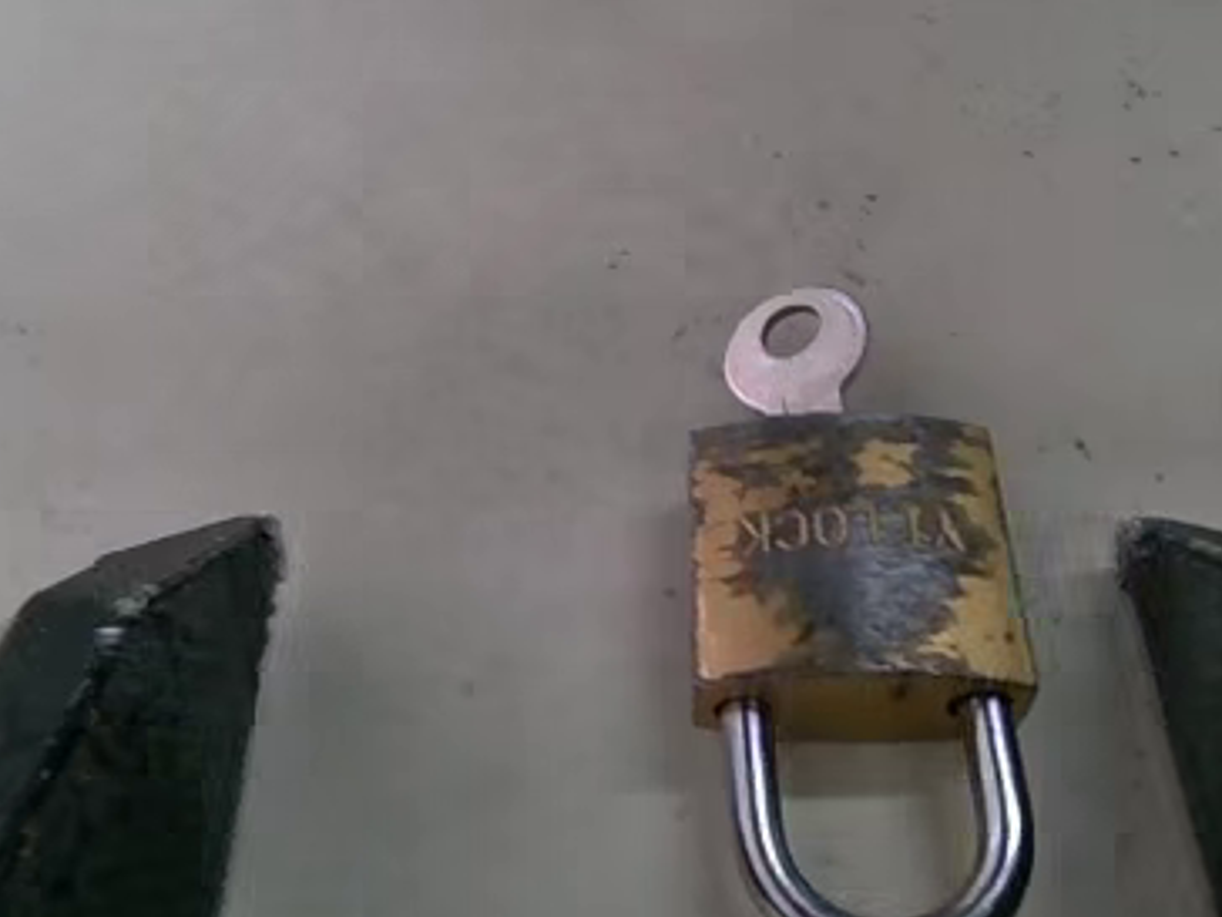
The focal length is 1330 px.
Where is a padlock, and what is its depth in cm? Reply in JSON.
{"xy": [851, 555], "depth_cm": 9.7}
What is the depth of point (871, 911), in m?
0.093
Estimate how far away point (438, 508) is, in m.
0.112
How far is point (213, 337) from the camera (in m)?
0.124
